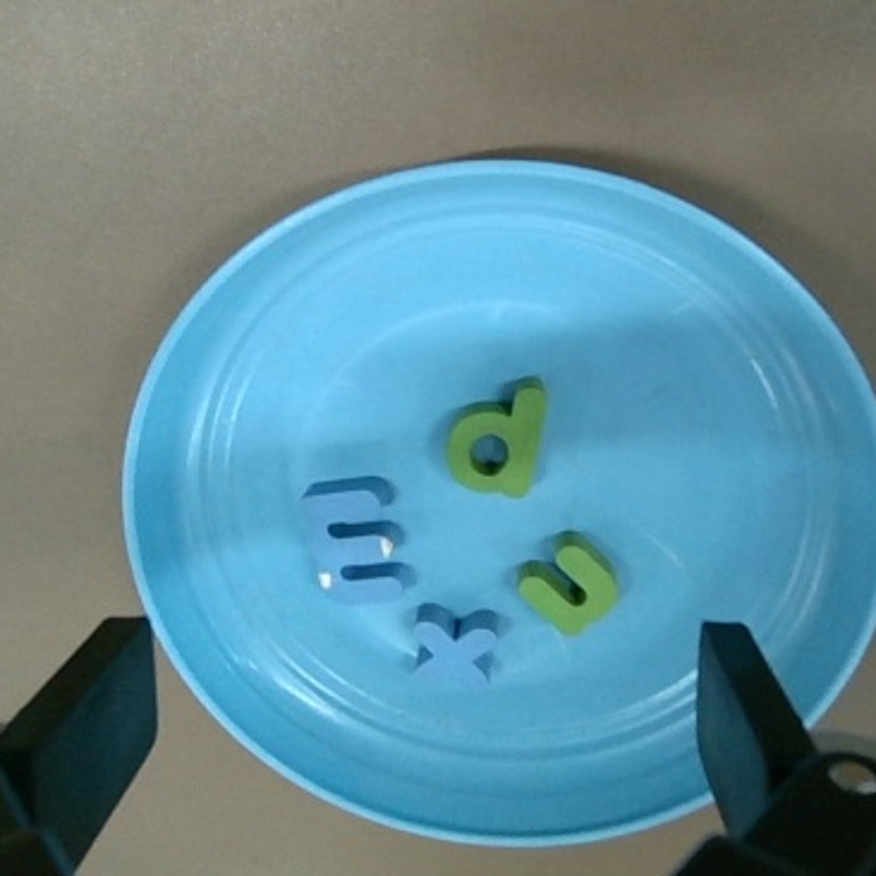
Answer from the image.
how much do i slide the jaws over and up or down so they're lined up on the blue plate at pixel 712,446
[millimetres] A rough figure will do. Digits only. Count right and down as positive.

[72, -21]

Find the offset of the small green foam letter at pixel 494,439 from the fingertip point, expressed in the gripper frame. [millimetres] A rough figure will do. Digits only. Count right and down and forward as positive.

[13, -23, 90]

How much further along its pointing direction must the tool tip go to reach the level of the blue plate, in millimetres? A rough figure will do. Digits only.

89

